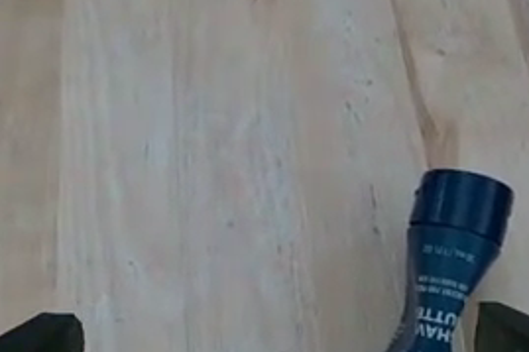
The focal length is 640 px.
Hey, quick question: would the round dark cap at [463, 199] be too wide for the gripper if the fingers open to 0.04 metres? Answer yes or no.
No
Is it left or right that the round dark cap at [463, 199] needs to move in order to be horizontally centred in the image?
left
